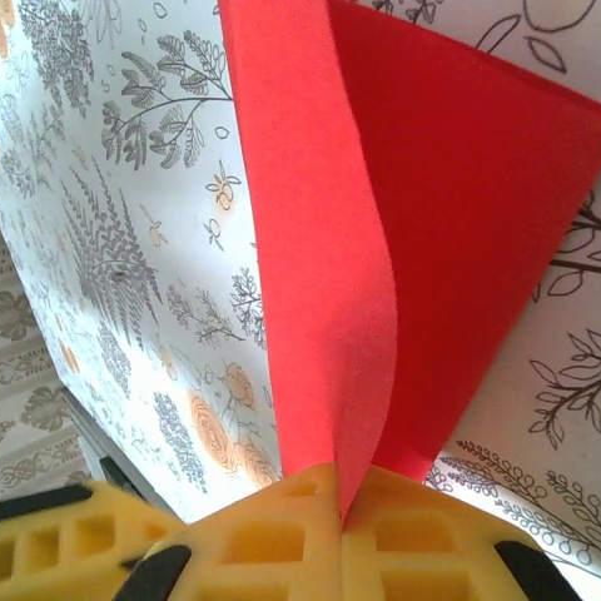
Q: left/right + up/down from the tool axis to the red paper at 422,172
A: 11 millimeters right, then 59 millimeters up
